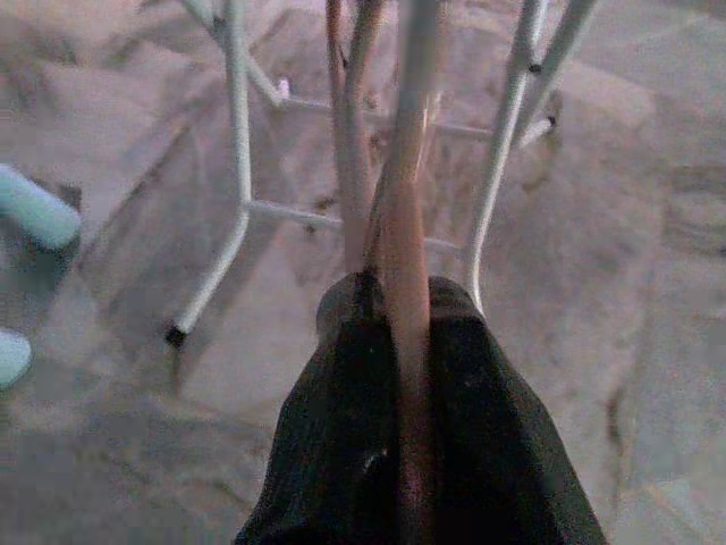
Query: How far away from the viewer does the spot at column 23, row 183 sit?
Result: 75.3 cm
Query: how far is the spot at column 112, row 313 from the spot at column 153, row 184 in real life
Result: 26.5 cm
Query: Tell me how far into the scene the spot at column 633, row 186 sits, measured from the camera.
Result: 85.2 cm
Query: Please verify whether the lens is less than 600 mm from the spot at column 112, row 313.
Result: no
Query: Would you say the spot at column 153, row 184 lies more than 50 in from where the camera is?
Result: no
